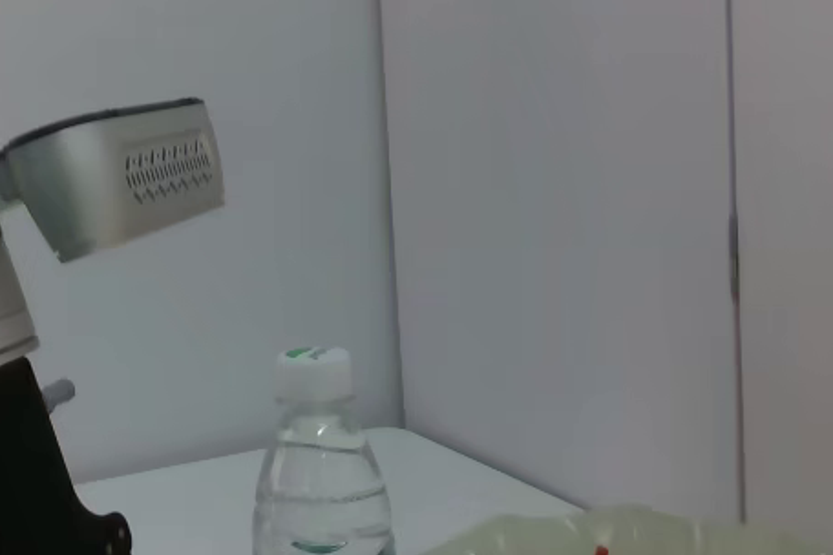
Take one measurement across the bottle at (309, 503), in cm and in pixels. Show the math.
Physical size ≈ 5.6 cm
Endpoints: (254, 506), (387, 501)
Size in the image = √((387 - 254)² + (506 - 501)²) = 133 px
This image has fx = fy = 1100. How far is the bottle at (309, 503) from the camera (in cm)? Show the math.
Depth = focal length · physical size / size in the image = 1100 · 5.6 / 133 = 46.3 cm
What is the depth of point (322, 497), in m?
0.45
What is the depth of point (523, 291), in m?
0.80
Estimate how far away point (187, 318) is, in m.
0.92
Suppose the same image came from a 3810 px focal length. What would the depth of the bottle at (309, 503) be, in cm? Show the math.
Depth = focal length · physical size / size in the image = 3810 · 5.6 / 133 = 160.4 cm
